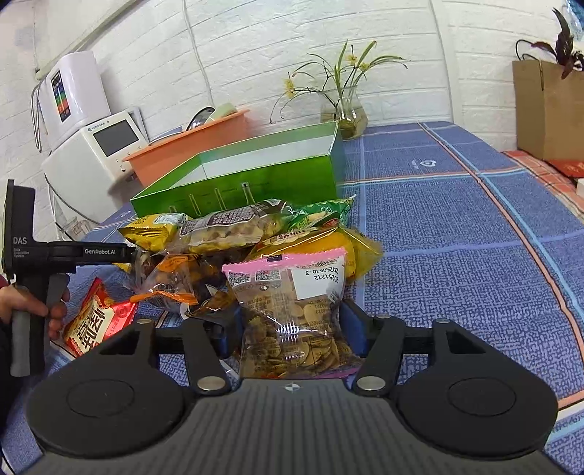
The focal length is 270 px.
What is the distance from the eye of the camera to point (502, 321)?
12.4cm

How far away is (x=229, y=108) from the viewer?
1.821ft

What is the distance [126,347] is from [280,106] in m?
0.721

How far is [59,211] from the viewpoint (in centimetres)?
79.4

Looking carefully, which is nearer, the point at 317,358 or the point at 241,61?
the point at 317,358

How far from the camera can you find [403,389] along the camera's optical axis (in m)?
0.052

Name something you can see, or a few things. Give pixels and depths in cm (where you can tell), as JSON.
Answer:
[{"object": "green packet", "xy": [322, 212]}, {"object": "red packet", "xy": [95, 322], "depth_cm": 18.0}]

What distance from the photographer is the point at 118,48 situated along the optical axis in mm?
627

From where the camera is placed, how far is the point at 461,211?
0.233 meters

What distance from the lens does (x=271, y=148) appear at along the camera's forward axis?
17.83 inches

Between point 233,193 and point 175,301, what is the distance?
0.145m

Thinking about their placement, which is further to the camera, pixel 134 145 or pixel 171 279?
pixel 134 145

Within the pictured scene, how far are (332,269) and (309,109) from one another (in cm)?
65.2

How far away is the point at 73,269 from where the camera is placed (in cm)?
19.6

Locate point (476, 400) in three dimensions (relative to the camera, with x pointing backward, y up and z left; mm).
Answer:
(-42, -37, -41)

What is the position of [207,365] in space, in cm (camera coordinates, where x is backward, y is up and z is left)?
(-6.2, -3.3, 2.2)

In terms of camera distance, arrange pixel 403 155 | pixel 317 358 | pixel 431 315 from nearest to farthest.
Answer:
pixel 317 358, pixel 431 315, pixel 403 155

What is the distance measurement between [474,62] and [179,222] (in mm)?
751
